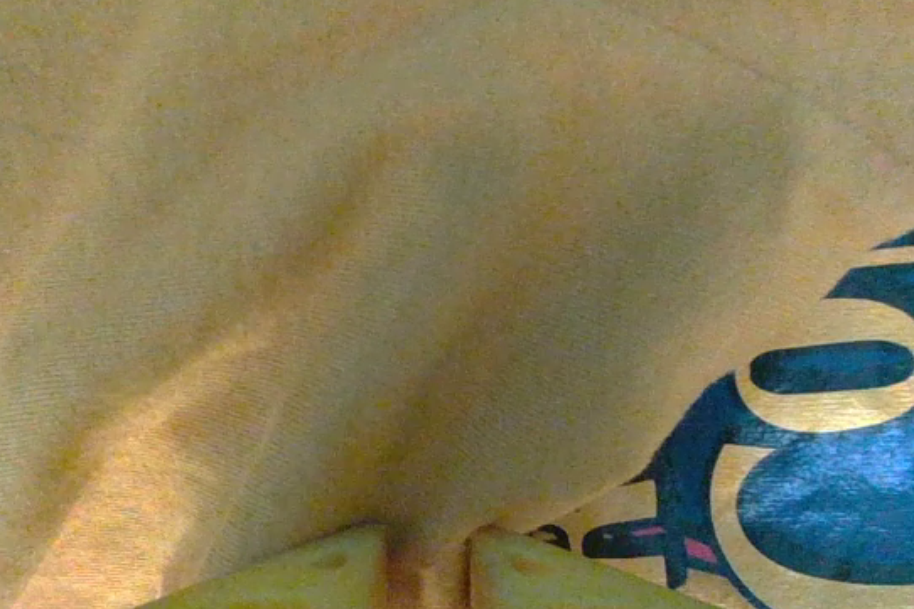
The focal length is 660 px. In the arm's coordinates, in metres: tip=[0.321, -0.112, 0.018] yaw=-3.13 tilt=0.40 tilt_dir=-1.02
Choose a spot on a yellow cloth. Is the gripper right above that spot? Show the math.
Yellow cloth: pixel (295, 228)
Where the gripper would land: (427, 562)
Offset right in the image ≈ -0.016 m
Offset up in the image ≈ 0.046 m
Image right, in the arm's axes = (cos(yaw), sin(yaw)) = (cos(-3.13), sin(-3.13)) = (-1.000, -0.012)
Image up, in the arm's axes = (-sin(yaw), cos(yaw)) = (0.012, -1.000)
Move = offset right · image right + offset up · image up = -0.016 · (-1.000, -0.012) + 0.046 · (0.012, -1.000) = (0.017, -0.046) m
Target = tip + move = (0.321, -0.112) + (0.017, -0.046) = (0.338, -0.158) m
Length of the move = √(0.017² + (-0.046)²) = 0.049 m
Lined up (within 0.02 m)? 0.049 ≥ 0.02, so no
